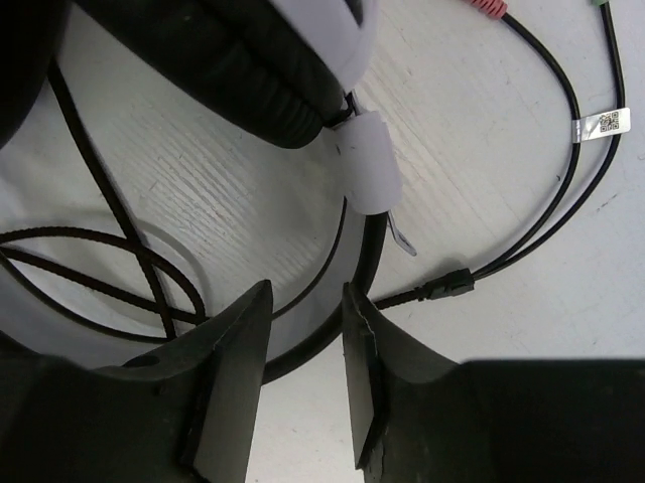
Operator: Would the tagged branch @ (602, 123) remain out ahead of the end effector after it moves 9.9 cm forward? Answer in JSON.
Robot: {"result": false}
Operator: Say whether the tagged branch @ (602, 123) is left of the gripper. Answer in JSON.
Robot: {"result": false}
